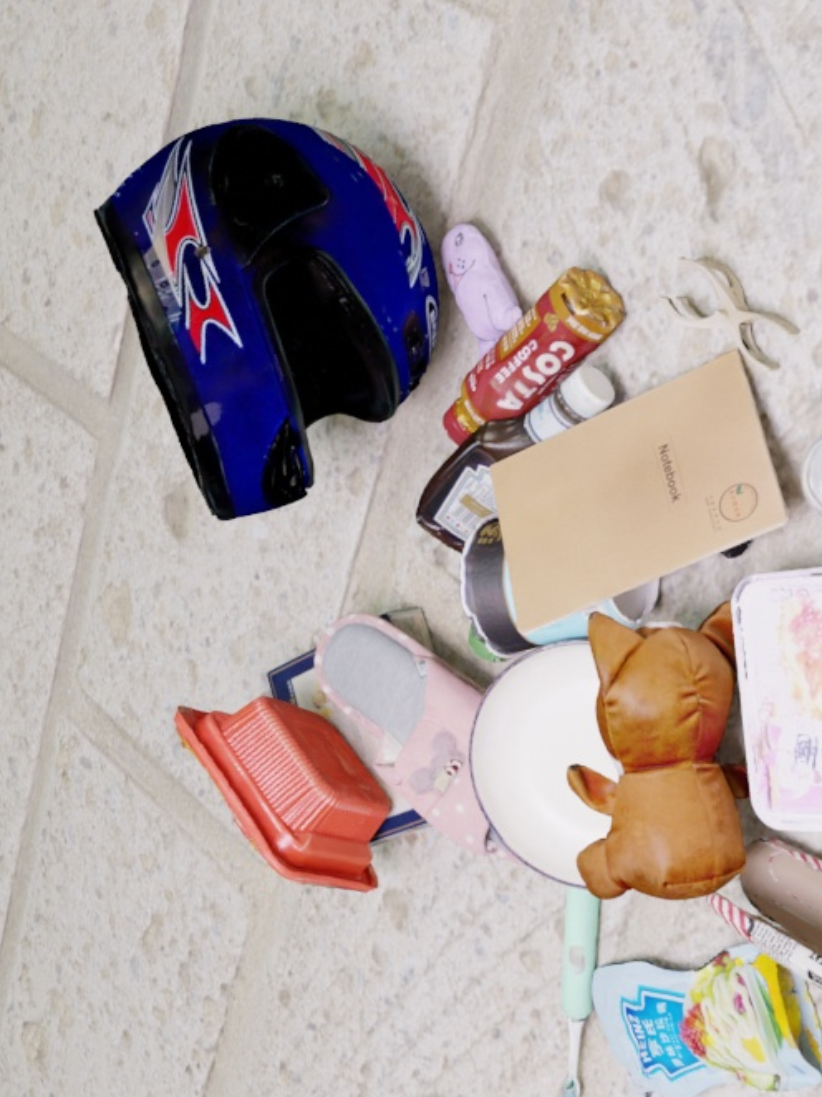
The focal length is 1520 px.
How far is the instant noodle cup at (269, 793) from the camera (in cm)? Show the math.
Endpoints: (236, 711), (374, 889)
Actual size ≈ 18.6 cm
Apparent size = √((374 - 236)² + (889 - 711)²) = 225 px
Depth = focal length × actual size / apparent size = 1520 × 18.6 / 225 = 125.7 cm
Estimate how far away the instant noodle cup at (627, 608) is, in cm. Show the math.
Endpoints: (462, 552), (644, 621)
Actual size ≈ 14.5 cm
Apparent size = √((644 - 462)² + (621 - 552)²) = 195 px
Depth = focal length × actual size / apparent size = 1520 × 14.5 / 195 = 113.0 cm
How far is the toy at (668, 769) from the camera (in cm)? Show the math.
Endpoints: (644, 627), (670, 899)
Actual size ≈ 18.7 cm
Apparent size = √((670 - 644)² + (899 - 627)²) = 273 px
Depth = focal length × actual size / apparent size = 1520 × 18.7 / 273 = 104.1 cm
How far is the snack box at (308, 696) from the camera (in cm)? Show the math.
Endpoints: (384, 612), (383, 840)
Actual size ≈ 20.0 cm
Apparent size = √((384 - 383)² + (840 - 612)²) = 228 px
Depth = focal length × actual size / apparent size = 1520 × 20.0 / 228 = 133.3 cm
